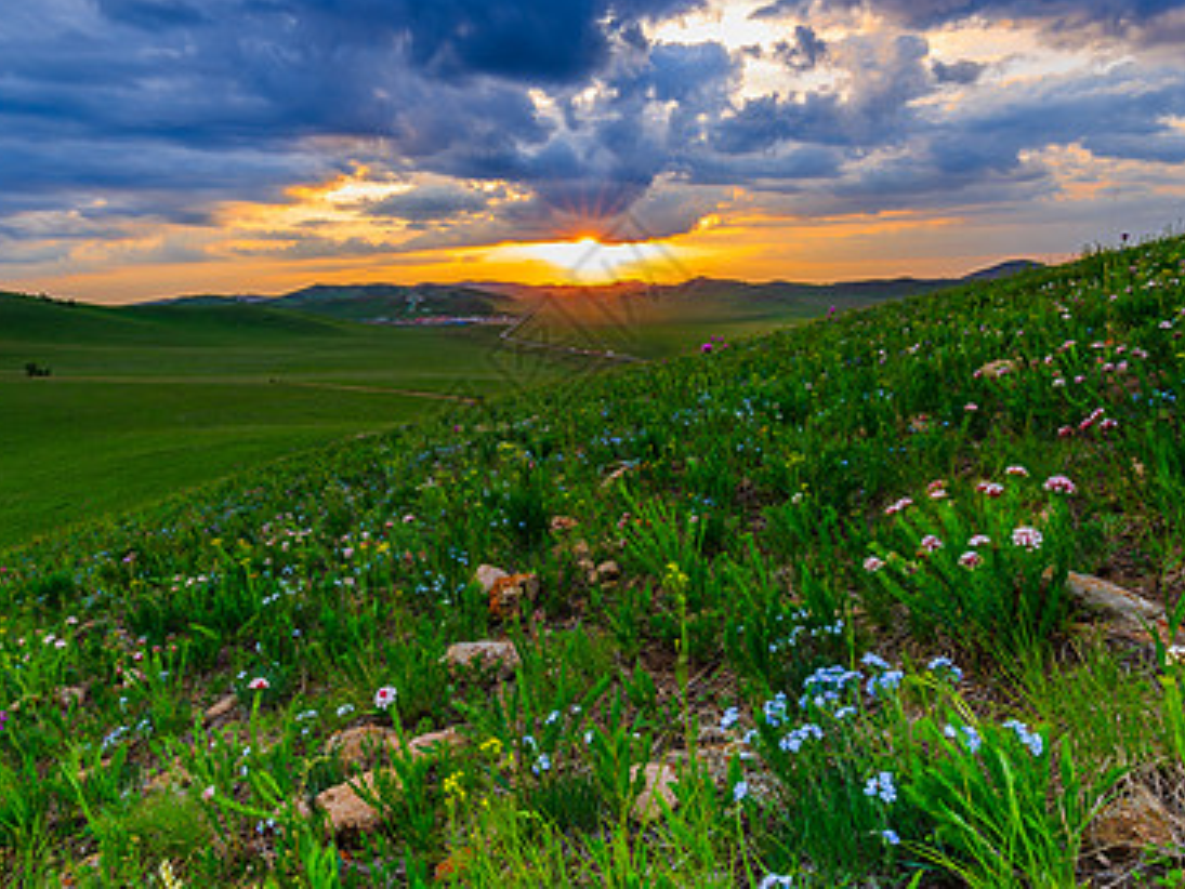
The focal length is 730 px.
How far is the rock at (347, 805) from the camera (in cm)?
280.5
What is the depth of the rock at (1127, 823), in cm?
194.9
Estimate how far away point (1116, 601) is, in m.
2.886
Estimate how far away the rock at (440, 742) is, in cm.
309.8
